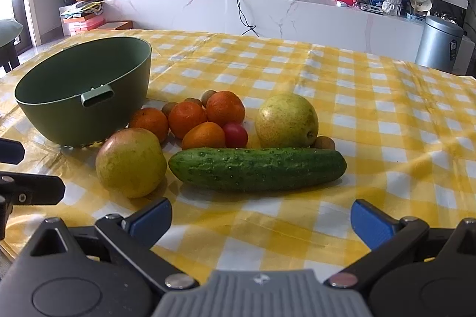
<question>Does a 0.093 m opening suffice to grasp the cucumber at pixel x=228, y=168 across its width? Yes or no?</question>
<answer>Yes.</answer>
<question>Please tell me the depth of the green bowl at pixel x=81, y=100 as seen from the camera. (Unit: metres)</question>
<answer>~0.225 m.</answer>
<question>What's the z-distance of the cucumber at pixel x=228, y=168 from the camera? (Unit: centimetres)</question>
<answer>~23.4 cm.</answer>
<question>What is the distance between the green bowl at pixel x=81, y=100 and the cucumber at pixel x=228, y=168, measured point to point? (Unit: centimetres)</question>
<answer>~15.6 cm.</answer>
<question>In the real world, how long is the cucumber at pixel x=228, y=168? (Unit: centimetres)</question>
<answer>~15.9 cm.</answer>
